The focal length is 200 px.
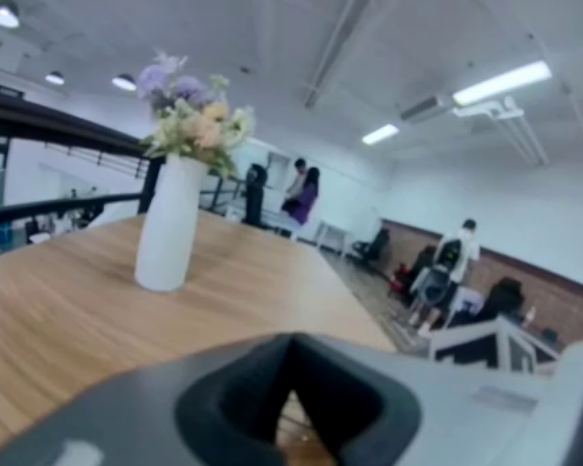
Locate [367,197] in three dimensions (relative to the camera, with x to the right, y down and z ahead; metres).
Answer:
(2.079, -0.956, 5.291)

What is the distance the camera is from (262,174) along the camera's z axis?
1.58 m

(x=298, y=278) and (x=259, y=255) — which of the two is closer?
(x=298, y=278)

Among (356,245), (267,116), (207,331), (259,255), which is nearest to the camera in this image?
(207,331)

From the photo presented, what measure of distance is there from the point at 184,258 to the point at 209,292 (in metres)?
0.09

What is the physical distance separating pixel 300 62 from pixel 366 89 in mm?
1336

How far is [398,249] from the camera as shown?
425.0 centimetres

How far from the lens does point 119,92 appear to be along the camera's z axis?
3.31 m

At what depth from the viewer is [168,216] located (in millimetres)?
292

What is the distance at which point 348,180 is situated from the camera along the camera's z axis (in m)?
5.16

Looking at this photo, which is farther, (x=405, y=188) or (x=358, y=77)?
(x=405, y=188)

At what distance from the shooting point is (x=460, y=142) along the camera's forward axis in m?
3.06

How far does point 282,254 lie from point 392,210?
4936mm

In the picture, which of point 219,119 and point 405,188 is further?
point 405,188

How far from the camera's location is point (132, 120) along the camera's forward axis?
3.56m

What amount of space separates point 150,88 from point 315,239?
5144 mm

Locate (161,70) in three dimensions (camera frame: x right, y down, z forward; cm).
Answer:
(-17.7, -22.2, 20.2)

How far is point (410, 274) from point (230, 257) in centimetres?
377.0

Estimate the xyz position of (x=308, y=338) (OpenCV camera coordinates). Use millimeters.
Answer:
(9, 57, 102)

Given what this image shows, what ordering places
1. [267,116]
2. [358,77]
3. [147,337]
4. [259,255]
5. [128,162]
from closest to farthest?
[147,337] < [259,255] < [358,77] < [128,162] < [267,116]

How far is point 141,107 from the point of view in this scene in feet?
11.57

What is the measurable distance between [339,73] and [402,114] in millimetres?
1302

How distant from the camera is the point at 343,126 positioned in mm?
4896
